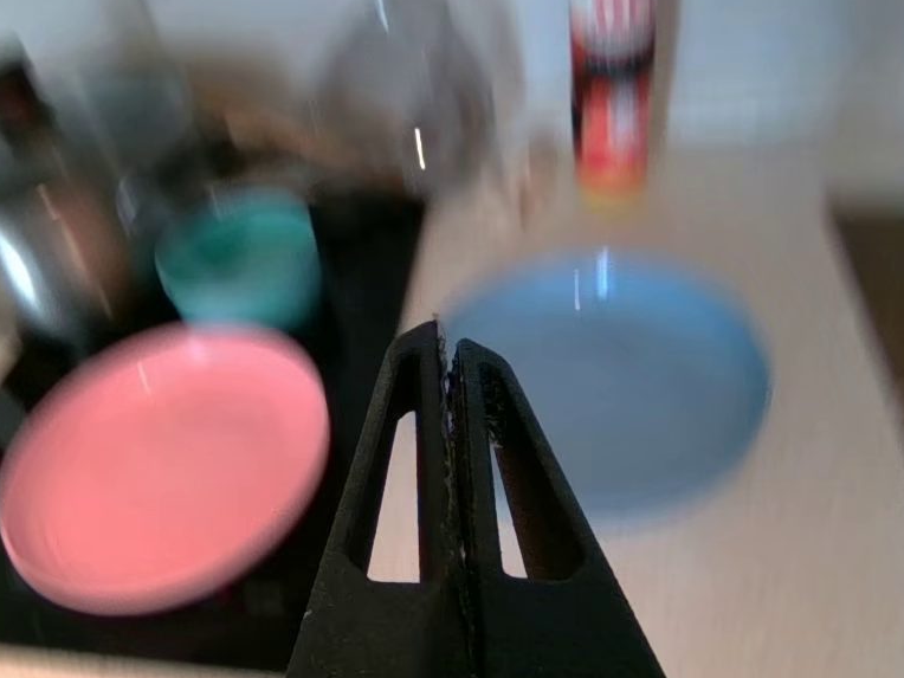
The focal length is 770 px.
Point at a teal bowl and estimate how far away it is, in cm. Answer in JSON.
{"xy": [236, 258], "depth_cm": 58.5}
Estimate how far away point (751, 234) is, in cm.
53.2
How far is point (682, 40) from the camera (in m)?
0.600
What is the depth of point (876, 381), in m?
0.428
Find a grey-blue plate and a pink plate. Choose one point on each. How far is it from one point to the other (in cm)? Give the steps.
Grey-blue plate: at (625, 341), depth ≈ 47.7 cm
Pink plate: at (161, 471), depth ≈ 46.9 cm
Offset across the image ≈ 29.6 cm
Depth offset = 47.7 − 46.9 = 0.8 cm
Total distance = √(offset across the image² + depth offset²) = √(29.6² + 0.8²) = 29.6 cm
